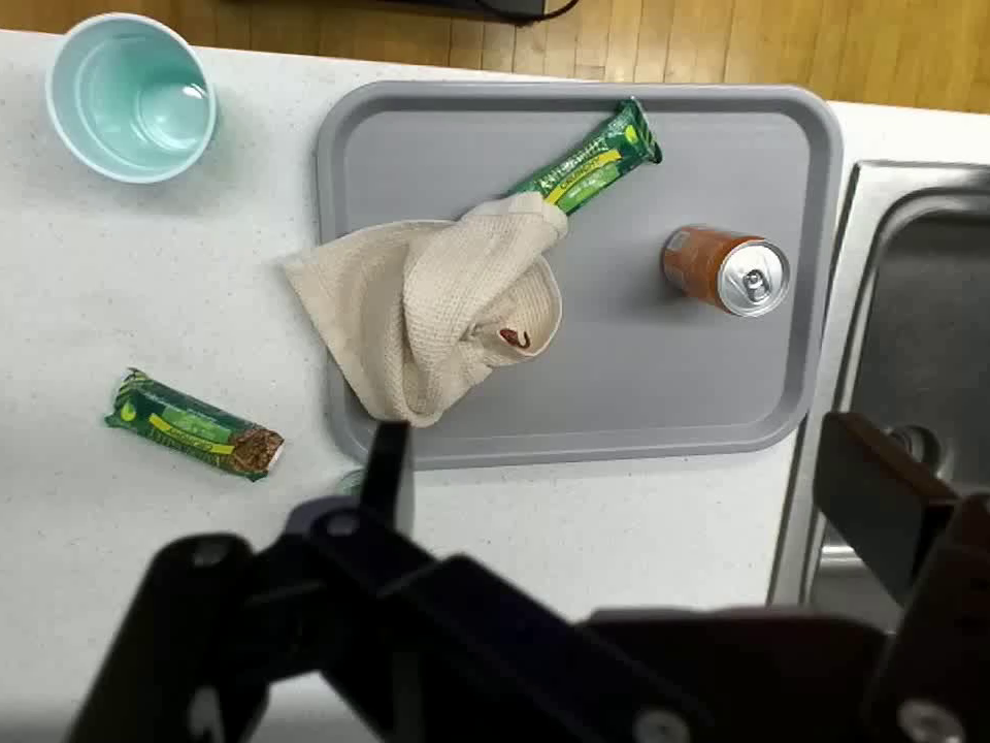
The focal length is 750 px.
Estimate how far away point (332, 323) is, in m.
0.58
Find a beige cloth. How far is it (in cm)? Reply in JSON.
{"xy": [446, 298], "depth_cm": 52.1}
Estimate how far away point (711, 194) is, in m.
0.61
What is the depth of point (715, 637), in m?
0.09
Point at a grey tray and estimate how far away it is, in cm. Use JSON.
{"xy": [672, 401], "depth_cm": 65.5}
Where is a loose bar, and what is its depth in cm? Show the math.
Pixel: (185, 422)
Edge pixels: (116, 394), (272, 465)
Size in pixels = √((272 − 116)² + (465 − 394)²) = 171 px
Real size ≈ 13.0 cm
Distance from the camera = focal length × real size / size in pixels = 750 × 13.0 / 171 = 57.0 cm
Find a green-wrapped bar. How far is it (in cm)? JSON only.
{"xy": [591, 169], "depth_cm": 56.8}
